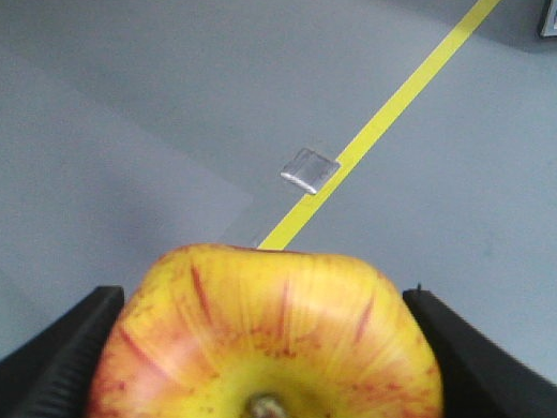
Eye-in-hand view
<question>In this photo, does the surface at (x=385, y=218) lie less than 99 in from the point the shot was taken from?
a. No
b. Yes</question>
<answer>b</answer>
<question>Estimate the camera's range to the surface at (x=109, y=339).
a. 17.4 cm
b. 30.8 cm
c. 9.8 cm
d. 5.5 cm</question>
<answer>c</answer>
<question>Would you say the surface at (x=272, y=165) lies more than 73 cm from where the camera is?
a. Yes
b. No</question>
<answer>a</answer>
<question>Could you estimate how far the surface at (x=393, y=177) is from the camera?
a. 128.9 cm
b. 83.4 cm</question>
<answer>a</answer>
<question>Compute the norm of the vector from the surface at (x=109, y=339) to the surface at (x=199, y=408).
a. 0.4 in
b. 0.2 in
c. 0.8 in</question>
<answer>c</answer>
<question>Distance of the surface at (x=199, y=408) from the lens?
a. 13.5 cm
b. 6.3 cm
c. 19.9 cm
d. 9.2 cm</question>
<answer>d</answer>
